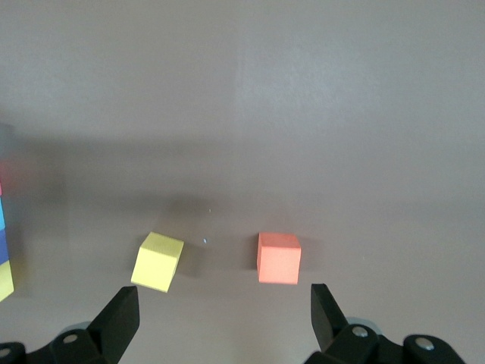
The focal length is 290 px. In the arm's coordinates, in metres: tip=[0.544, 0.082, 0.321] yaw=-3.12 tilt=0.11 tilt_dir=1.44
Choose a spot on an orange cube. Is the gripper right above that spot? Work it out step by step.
Orange cube: pixel (278, 249)
Going straight down, the gripper lands at: (238, 176)
Gap right in the image ≈ 0.061 m
Gap up in the image ≈ -0.105 m
Image right, in the arm's axes = (cos(yaw), sin(yaw)) = (cos(-3.12), sin(-3.12)) = (-1.000, -0.022)
Image up, in the arm's axes = (-sin(yaw), cos(yaw)) = (0.022, -1.000)
Move = gap right * image right + gap up * image up = 0.061 * (-1.000, -0.022) + (-0.105) * (0.022, -1.000) = (-0.063, 0.104) m
New position = tip + move = (0.544, 0.082) + (-0.063, 0.104) = (0.481, 0.186) m
Length of the move = sqrt((-0.063)^2 + 0.104^2) = 0.122 m
Lined up (within 0.02 m)? 0.122 >= 0.02, so no
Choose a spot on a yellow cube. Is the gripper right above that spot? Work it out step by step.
Yellow cube: pixel (159, 253)
Going straight down, the gripper lands at: (238, 176)
Gap right in the image ≈ -0.121 m
Gap up in the image ≈ -0.108 m
Image right, in the arm's axes = (cos(yaw), sin(yaw)) = (cos(-3.12), sin(-3.12)) = (-1.000, -0.022)
Image up, in the arm's axes = (-sin(yaw), cos(yaw)) = (0.022, -1.000)
Move = gap right * image right + gap up * image up = -0.121 * (-1.000, -0.022) + (-0.108) * (0.022, -1.000) = (0.119, 0.111) m
New position = tip + move = (0.544, 0.082) + (0.119, 0.111) = (0.663, 0.193) m
Length of the move = sqrt(0.119^2 + 0.111^2) = 0.163 m
Lined up (within 0.02 m)? 0.163 >= 0.02, so no
